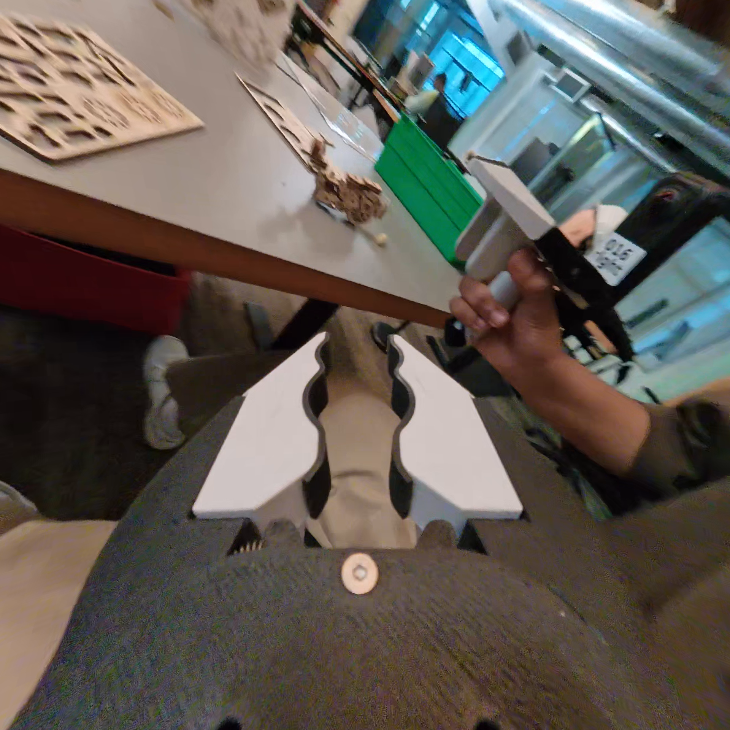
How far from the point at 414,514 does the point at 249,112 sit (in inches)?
18.03

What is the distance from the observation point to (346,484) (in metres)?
0.259

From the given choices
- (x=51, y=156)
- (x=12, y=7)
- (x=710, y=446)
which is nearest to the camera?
(x=51, y=156)

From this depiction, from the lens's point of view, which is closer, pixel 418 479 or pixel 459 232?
pixel 418 479

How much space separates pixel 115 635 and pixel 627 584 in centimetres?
29.6

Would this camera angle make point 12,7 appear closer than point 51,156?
No

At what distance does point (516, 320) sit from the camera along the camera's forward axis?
0.848ft

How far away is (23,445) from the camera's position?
0.611m

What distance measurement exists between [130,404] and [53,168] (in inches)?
30.94

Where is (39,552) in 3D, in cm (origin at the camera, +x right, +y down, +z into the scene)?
(-19.4, 11.2, 18.3)

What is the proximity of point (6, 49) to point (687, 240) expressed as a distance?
44.1 centimetres

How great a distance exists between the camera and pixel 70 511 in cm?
60.3

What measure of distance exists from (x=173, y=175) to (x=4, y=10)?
13.2 cm

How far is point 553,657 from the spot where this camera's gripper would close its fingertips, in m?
0.126

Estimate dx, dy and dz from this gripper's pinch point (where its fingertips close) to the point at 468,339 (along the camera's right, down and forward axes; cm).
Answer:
(10.3, -1.1, 15.3)

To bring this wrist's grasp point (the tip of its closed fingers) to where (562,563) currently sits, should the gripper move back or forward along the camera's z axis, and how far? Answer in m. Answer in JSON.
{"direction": "back", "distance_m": 0.097}

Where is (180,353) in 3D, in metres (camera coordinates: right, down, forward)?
(-0.474, -0.029, 0.787)

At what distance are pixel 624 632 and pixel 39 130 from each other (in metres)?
0.280

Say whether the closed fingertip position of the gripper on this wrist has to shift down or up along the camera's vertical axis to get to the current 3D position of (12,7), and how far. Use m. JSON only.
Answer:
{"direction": "up", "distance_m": 0.212}

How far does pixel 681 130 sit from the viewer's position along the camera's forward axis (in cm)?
387.3

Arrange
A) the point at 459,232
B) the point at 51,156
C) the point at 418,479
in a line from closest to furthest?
1. the point at 418,479
2. the point at 51,156
3. the point at 459,232

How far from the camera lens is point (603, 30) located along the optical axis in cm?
389.4

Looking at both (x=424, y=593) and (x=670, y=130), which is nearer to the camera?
(x=424, y=593)

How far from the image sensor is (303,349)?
117mm

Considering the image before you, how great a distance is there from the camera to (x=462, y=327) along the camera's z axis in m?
0.285

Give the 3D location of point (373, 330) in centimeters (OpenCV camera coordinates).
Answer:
(4.5, -18.9, 168.0)

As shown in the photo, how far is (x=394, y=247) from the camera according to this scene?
421 millimetres
